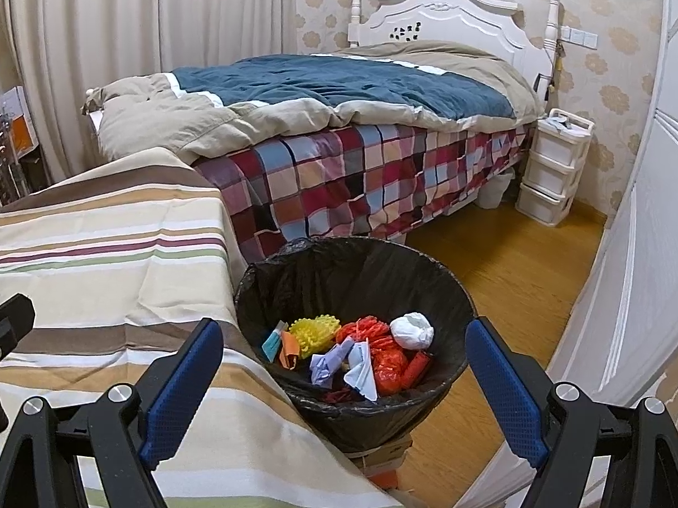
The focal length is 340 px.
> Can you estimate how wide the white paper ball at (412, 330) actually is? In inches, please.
1.8 inches
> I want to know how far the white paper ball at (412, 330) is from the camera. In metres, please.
0.396 metres
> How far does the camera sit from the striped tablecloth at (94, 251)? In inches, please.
12.0 inches
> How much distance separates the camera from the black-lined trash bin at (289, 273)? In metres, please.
0.440 metres
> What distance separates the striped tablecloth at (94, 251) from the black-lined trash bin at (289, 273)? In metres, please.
0.247 metres
